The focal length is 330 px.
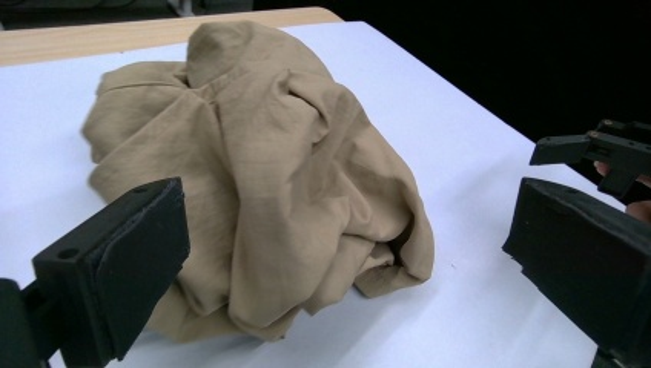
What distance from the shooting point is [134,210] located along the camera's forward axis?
6.9cm

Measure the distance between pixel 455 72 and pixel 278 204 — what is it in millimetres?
1073

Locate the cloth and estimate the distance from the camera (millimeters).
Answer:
(261, 177), 145 millimeters

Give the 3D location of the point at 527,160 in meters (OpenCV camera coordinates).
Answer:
(0.261, -0.031, 0.429)

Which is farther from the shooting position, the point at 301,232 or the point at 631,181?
the point at 631,181

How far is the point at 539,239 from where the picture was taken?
0.082m

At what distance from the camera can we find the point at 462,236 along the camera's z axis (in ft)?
1.024

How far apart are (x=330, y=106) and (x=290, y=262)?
0.087 m

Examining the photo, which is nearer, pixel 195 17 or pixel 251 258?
pixel 251 258

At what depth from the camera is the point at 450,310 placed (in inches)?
10.18

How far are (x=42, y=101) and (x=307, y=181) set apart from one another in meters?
0.268

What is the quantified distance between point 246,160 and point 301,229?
1.57 inches

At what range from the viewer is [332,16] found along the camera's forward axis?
0.578 metres

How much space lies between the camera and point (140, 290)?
6.9 cm

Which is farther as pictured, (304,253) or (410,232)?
(410,232)

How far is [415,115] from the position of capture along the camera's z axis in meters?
0.426

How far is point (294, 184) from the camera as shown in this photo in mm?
147

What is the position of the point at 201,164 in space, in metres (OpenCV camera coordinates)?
(-0.065, -0.010, 0.174)
